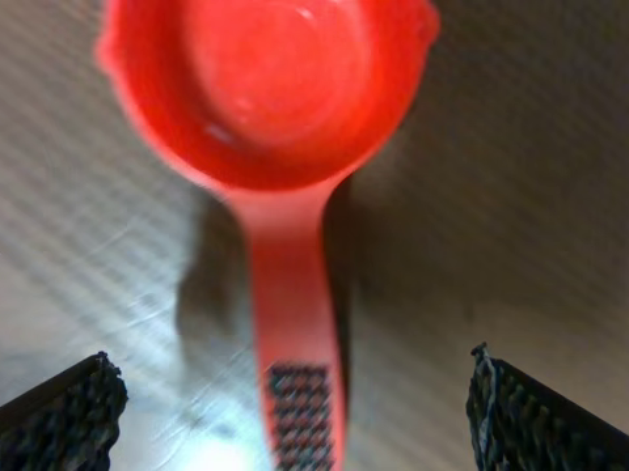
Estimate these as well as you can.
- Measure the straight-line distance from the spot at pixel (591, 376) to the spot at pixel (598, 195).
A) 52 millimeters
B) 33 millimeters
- A)
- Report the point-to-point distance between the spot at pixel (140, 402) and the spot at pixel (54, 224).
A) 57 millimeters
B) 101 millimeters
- A)
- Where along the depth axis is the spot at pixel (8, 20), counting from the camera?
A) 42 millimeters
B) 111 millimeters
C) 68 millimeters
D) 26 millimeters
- B)
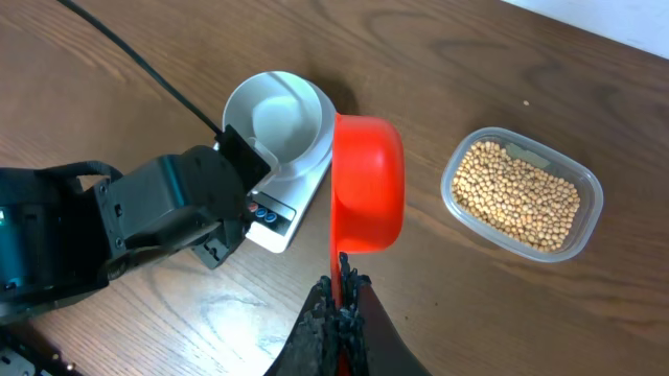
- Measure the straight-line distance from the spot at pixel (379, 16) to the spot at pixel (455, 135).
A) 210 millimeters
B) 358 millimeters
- A)
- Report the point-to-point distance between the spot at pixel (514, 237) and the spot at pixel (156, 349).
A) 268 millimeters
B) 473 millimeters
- B)
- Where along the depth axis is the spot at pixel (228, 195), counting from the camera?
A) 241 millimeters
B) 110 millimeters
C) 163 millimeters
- A)
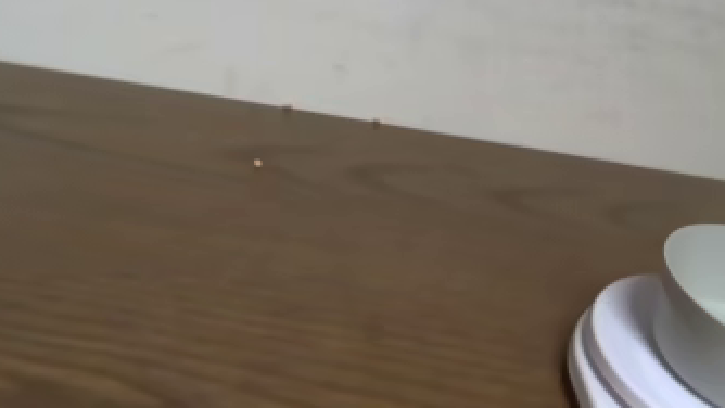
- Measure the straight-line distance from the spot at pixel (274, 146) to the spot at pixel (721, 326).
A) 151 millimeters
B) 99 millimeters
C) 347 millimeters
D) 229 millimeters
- C)
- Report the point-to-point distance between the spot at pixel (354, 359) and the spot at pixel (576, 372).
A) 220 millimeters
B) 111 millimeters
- B)
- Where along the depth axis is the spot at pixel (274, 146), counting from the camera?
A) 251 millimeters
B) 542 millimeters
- B)
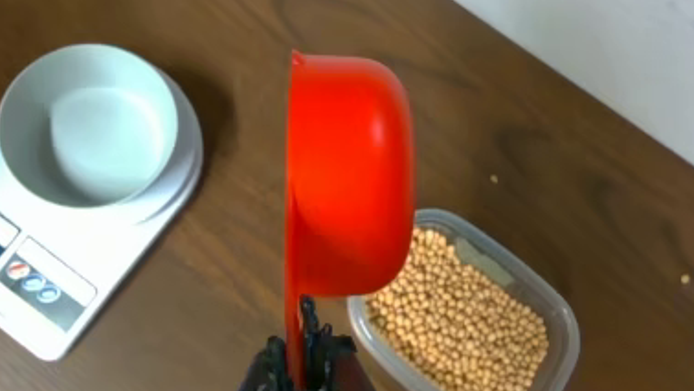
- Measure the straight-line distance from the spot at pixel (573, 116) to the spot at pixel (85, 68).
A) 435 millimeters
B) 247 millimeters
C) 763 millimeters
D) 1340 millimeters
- A)
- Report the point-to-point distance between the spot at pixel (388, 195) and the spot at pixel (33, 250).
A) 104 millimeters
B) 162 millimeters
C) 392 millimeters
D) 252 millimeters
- C)
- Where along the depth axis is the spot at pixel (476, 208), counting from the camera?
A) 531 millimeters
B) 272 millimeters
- A)
